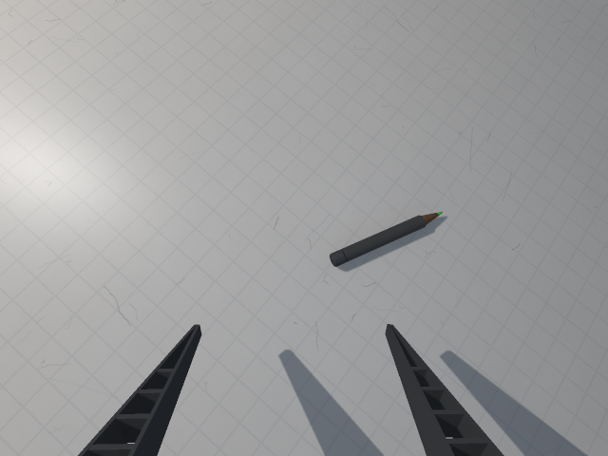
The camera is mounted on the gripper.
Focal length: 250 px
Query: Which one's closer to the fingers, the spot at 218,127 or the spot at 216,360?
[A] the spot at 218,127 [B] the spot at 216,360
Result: [B] the spot at 216,360
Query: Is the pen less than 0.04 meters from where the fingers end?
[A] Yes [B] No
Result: [B] No
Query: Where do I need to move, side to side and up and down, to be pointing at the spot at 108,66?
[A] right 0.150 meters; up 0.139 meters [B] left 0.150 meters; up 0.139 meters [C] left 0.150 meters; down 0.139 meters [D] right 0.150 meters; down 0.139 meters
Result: [B] left 0.150 meters; up 0.139 meters
